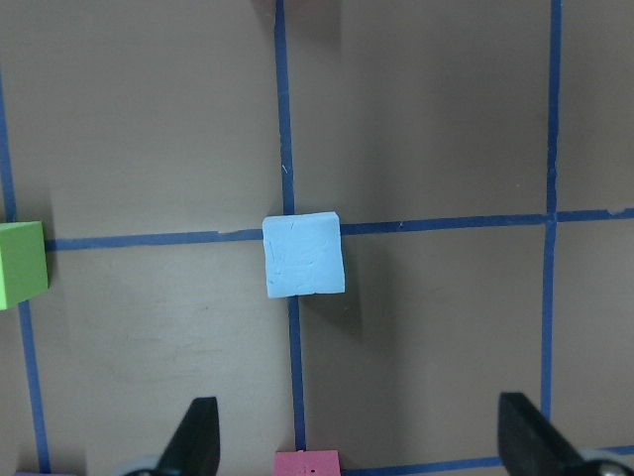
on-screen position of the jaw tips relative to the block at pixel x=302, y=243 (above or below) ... below
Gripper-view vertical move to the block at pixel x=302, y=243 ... up
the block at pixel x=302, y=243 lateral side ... left
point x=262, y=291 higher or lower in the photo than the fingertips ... higher
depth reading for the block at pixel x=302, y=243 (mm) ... 354
